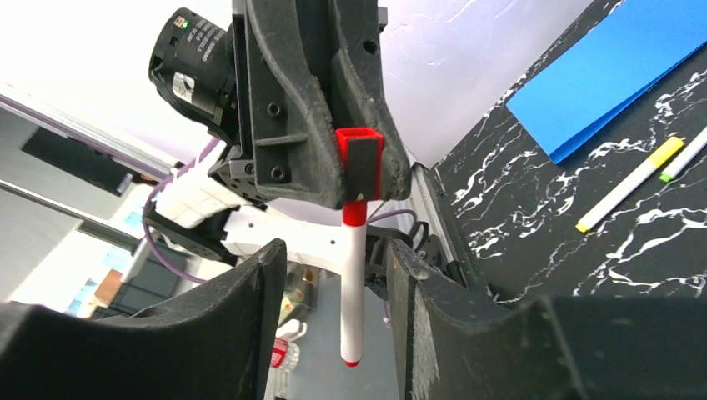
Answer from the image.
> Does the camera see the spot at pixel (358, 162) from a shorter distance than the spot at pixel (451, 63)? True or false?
true
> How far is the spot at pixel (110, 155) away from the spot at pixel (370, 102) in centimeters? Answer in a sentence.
The distance is about 71.4 cm.
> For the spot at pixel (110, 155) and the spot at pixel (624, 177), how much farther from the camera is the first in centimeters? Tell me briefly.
Around 29.3 cm deeper.
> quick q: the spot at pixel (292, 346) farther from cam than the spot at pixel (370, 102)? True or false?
true
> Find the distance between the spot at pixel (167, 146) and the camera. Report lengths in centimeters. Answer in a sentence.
It's 70.5 cm away.
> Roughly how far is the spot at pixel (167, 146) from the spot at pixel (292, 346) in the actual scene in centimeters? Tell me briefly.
52.1 cm
